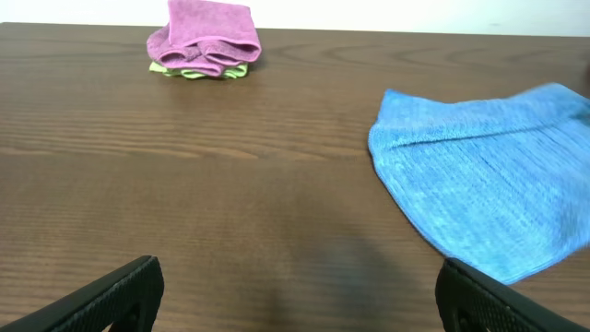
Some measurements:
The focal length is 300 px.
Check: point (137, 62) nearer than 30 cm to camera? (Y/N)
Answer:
N
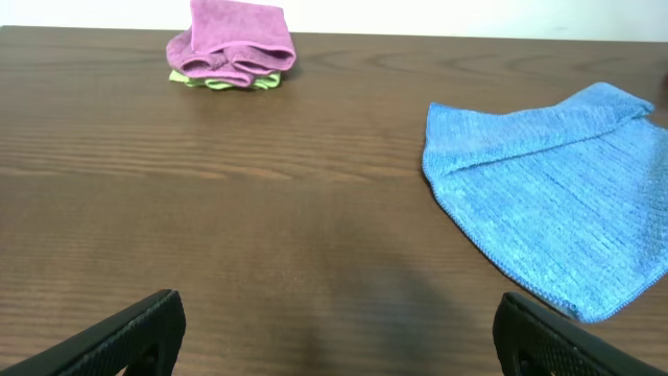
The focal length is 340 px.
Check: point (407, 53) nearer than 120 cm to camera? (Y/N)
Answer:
Y
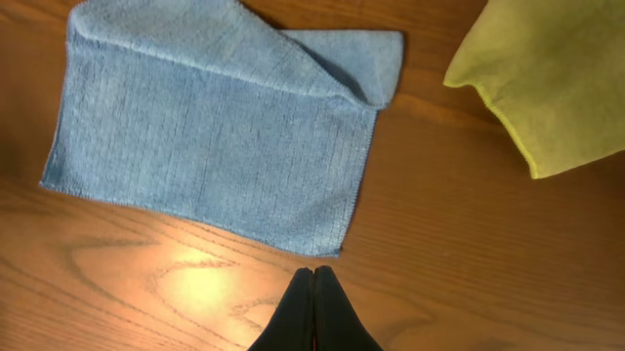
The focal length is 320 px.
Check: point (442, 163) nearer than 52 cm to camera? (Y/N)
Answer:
Y
